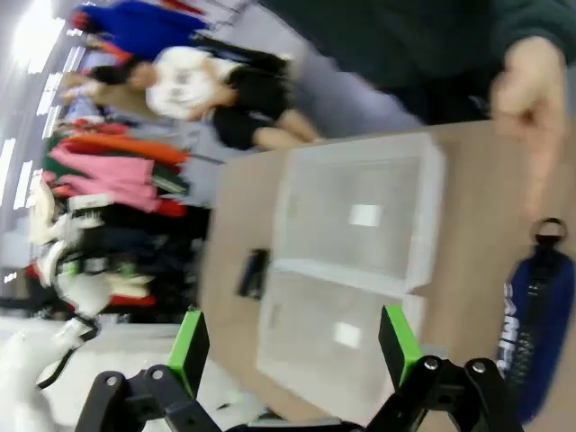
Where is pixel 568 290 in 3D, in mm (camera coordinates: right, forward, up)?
(287, 242, -72)

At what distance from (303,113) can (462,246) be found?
5.808ft

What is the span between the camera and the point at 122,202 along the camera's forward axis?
158.2cm

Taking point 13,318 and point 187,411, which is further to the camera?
point 13,318

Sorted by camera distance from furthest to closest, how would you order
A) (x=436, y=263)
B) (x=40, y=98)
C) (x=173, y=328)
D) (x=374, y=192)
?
(x=40, y=98)
(x=173, y=328)
(x=374, y=192)
(x=436, y=263)

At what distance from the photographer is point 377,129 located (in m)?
1.552

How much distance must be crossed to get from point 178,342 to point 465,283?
401 mm

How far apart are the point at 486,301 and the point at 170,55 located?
6.962ft

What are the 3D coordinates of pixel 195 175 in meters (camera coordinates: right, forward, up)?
(-0.801, 2.698, 0.389)

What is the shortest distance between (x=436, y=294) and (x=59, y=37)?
18.850ft

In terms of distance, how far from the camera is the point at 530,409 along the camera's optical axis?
0.253 m

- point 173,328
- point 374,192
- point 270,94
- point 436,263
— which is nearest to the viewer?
point 436,263

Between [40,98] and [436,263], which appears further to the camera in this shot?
[40,98]

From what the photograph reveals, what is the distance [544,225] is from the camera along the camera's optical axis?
0.317 metres

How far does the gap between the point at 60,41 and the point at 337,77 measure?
474.3 centimetres

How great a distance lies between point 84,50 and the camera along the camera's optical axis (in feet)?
14.972

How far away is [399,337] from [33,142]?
586.8 centimetres

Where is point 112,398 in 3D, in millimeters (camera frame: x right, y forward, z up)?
(-55, 80, -55)

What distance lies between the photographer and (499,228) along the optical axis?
0.368 metres

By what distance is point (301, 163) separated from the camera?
0.618 metres

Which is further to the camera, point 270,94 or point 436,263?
point 270,94

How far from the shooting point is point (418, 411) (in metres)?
0.077

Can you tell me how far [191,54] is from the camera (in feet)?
5.965
